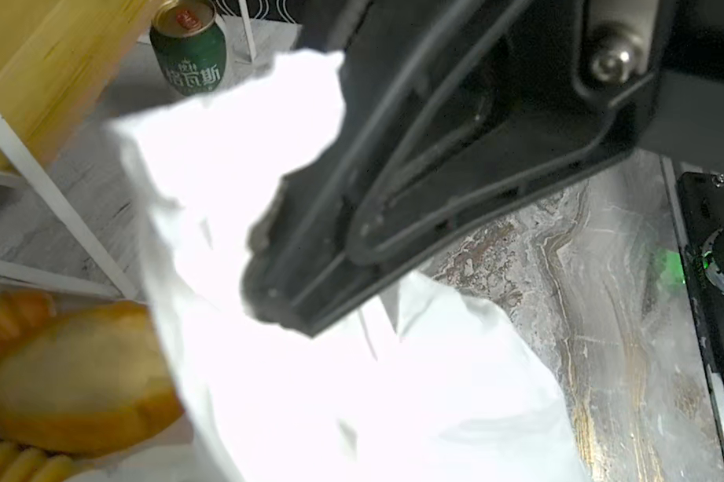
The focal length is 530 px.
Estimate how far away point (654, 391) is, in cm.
41.4
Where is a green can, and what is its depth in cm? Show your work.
Location: (189, 44)
Edge pixels: (157, 55), (222, 32)
Size in pixels = sqrt((222 - 157)^2 + (55 - 32)^2) = 69 px
Real size ≈ 5.8 cm
Distance from the camera = focal length * real size / size in pixels = 530 * 5.8 / 69 = 44.6 cm
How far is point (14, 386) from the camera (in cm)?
34.2
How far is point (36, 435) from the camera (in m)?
0.339
